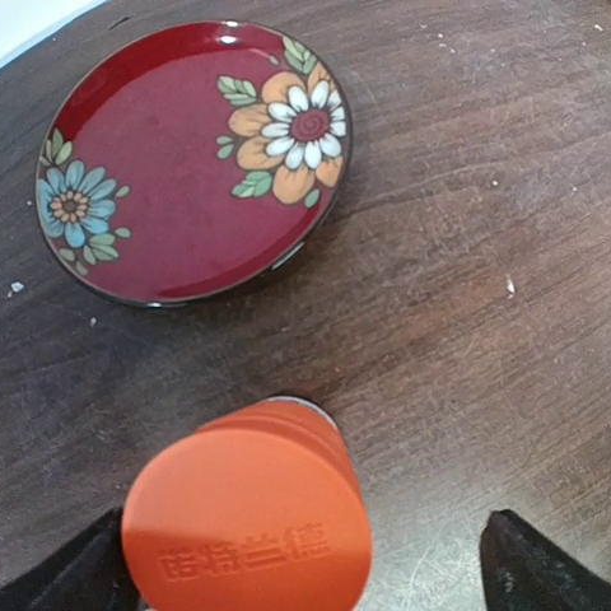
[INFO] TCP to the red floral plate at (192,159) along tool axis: 143 millimeters
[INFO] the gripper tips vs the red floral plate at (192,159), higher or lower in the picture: lower
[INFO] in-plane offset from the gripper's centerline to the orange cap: 13 millimeters left and 21 millimeters up
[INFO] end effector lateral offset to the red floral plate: 58 millimeters left
